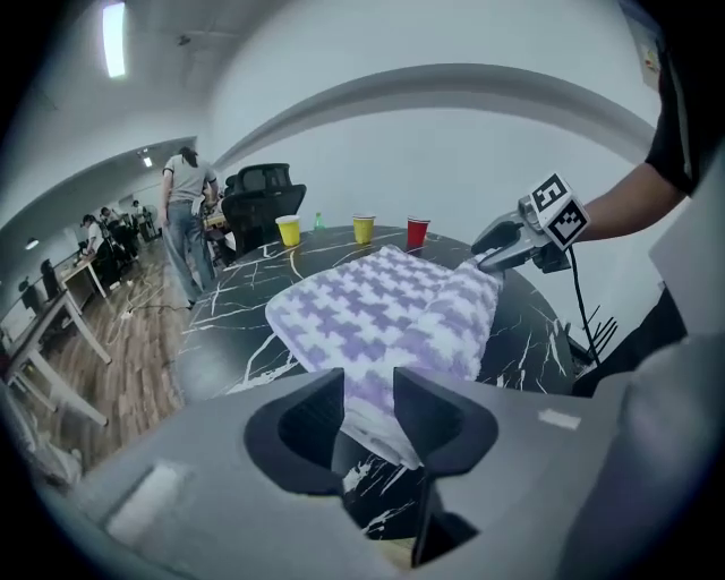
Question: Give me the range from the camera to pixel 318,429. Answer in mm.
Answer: About 73 millimeters.

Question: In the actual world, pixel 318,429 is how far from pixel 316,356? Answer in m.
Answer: It's about 0.108 meters.

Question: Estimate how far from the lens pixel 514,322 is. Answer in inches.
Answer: About 9.1 inches.

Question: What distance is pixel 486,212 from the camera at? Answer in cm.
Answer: 72.0 centimeters or so.

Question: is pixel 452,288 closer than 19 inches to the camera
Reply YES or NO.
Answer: YES

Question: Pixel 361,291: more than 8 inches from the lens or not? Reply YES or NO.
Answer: YES

